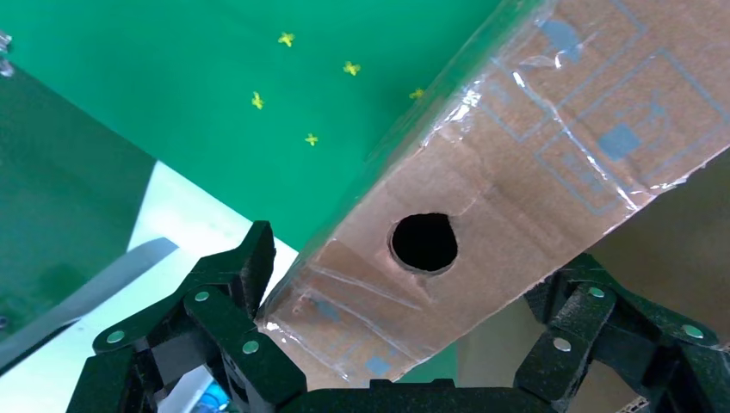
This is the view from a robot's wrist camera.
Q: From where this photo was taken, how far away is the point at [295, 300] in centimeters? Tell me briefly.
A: Maybe 11.8 centimeters.
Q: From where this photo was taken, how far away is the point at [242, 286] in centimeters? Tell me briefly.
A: Maybe 11.4 centimeters.
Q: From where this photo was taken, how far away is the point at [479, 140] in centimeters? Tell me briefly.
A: Maybe 9.1 centimeters.
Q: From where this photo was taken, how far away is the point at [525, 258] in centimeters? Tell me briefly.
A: Maybe 10.1 centimeters.
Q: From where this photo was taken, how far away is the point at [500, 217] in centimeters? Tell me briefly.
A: Maybe 9.7 centimeters.
